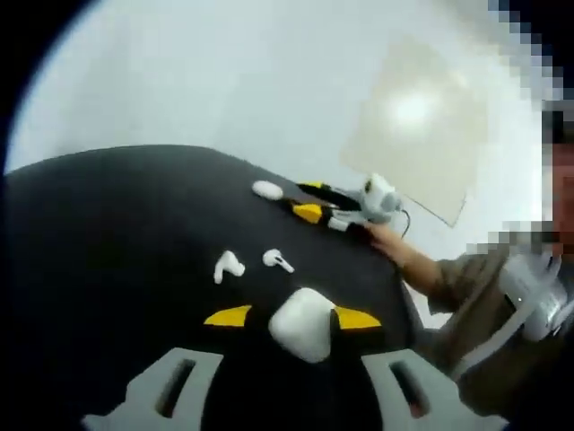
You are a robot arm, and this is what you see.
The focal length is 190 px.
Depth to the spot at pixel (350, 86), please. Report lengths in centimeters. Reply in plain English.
Along the camera's viewing axis, the spot at pixel (350, 86) is 54 cm out.
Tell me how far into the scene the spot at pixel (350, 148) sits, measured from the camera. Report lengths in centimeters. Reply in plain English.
The camera sees the spot at pixel (350, 148) at a depth of 62 cm.
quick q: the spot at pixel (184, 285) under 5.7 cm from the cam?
no
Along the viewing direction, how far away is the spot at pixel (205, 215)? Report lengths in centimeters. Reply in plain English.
The range from the camera to the spot at pixel (205, 215) is 21 cm.
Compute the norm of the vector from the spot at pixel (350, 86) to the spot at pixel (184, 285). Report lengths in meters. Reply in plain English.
As the crow flies, the spot at pixel (350, 86) to the spot at pixel (184, 285) is 0.75 m.
